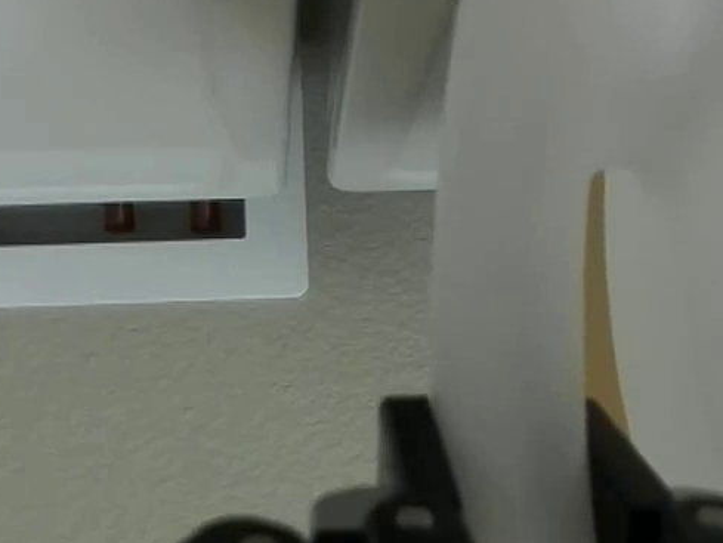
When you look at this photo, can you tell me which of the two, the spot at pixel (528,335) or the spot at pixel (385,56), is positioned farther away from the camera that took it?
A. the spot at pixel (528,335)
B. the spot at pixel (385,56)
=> B. the spot at pixel (385,56)
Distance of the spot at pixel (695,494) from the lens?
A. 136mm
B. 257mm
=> A. 136mm
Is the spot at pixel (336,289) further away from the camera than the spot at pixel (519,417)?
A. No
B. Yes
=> B. Yes
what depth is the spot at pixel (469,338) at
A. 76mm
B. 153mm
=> B. 153mm
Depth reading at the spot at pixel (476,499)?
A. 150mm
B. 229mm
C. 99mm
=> A. 150mm
